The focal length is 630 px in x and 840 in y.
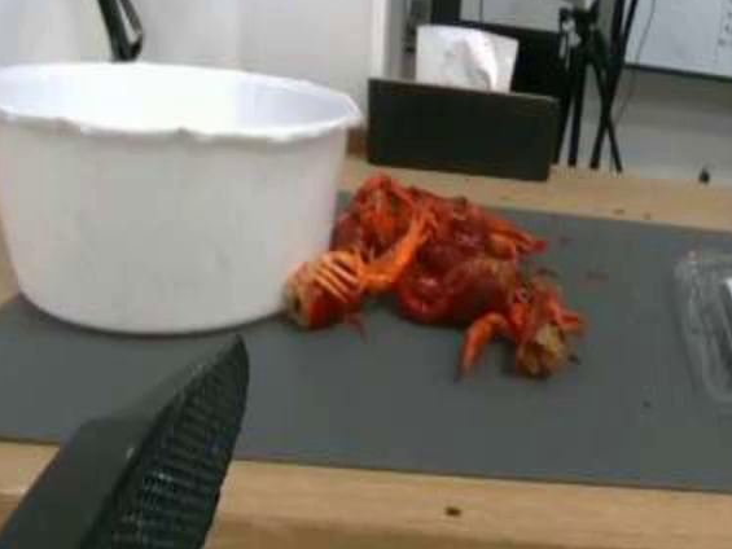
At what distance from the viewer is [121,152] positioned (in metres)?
0.316

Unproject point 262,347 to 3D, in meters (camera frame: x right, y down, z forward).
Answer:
(-0.054, 0.030, 0.353)

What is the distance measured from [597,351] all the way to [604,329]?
35mm

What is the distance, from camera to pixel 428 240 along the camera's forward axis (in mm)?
446

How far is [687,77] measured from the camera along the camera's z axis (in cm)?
244.2

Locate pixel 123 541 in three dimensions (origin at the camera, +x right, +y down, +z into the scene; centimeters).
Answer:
(-2.9, 2.4, 8.1)

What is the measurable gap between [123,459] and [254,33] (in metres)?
0.784

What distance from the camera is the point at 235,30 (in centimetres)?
84.1

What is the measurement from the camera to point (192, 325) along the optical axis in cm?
35.8

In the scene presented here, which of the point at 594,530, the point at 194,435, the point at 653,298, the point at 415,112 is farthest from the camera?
the point at 415,112

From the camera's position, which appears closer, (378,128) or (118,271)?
(118,271)

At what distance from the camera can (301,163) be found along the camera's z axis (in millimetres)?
353

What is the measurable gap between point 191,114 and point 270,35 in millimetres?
329

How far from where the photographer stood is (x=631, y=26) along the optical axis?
2.425 meters

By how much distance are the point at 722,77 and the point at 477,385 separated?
2604 mm

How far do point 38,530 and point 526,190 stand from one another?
67.8cm

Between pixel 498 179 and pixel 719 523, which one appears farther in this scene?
pixel 498 179

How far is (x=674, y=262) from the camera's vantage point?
0.519 m

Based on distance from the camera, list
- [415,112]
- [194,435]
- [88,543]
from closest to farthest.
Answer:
[88,543] < [194,435] < [415,112]

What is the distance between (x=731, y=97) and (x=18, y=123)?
2.987 m

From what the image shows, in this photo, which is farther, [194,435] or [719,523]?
[719,523]

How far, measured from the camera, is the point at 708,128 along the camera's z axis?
268.2 centimetres

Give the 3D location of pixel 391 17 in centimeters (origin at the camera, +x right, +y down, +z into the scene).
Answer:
(3.8, -26.3, 86.6)
